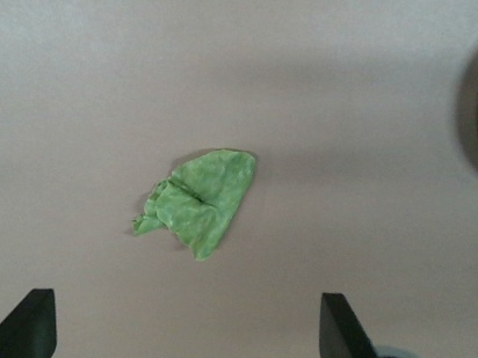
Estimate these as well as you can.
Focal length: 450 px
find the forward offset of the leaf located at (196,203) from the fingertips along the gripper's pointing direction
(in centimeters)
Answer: 28.9 centimeters.
